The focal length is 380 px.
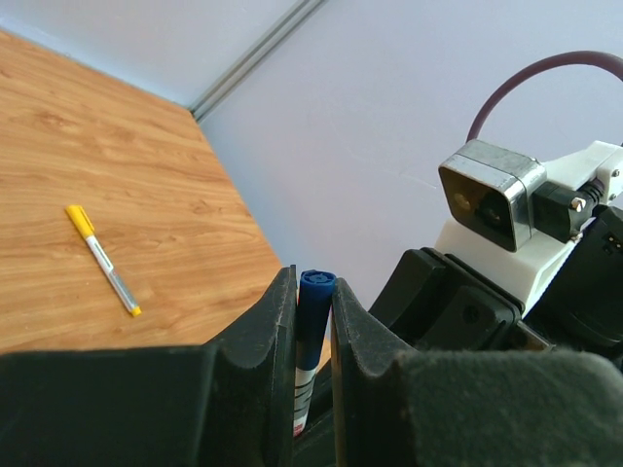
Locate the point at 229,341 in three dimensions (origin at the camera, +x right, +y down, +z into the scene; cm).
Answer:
(-1.9, 2.3, 8.3)

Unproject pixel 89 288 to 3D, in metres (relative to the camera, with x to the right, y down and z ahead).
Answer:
(-0.229, 0.052, 0.377)

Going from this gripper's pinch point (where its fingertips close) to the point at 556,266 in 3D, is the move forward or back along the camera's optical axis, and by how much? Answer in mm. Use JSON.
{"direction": "forward", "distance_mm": 20}

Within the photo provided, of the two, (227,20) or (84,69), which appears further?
(227,20)

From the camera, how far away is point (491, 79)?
0.676m

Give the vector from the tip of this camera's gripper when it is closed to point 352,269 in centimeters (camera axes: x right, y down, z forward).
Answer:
(7.2, 4.6, 62.2)

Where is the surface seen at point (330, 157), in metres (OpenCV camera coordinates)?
(0.027, -0.165, 0.788)

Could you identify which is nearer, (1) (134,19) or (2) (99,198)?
(2) (99,198)

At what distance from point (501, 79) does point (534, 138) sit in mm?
122

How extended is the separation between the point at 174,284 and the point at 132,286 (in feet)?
0.207

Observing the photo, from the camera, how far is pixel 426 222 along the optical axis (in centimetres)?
71.9

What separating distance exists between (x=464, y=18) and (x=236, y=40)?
0.451m

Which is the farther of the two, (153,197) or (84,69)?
(84,69)

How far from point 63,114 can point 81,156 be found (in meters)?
0.073

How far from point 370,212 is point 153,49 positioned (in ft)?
1.655

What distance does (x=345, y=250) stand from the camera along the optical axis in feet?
2.548

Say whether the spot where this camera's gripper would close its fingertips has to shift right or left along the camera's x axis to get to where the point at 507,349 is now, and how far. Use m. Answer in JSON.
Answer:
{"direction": "right", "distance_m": 0.085}

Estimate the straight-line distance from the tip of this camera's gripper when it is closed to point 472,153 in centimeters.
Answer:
9.5

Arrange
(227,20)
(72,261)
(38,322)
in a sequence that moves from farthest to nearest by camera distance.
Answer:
1. (227,20)
2. (72,261)
3. (38,322)

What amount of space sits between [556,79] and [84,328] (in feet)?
2.523

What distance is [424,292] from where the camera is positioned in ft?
0.608

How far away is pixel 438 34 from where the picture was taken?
2.327 feet

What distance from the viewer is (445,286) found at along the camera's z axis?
187 mm

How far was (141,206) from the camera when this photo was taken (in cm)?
51.8

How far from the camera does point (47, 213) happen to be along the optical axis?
389 millimetres

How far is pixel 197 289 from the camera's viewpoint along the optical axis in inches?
20.17

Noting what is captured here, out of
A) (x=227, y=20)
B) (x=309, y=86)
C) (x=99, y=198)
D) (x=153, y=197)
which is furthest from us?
(x=309, y=86)
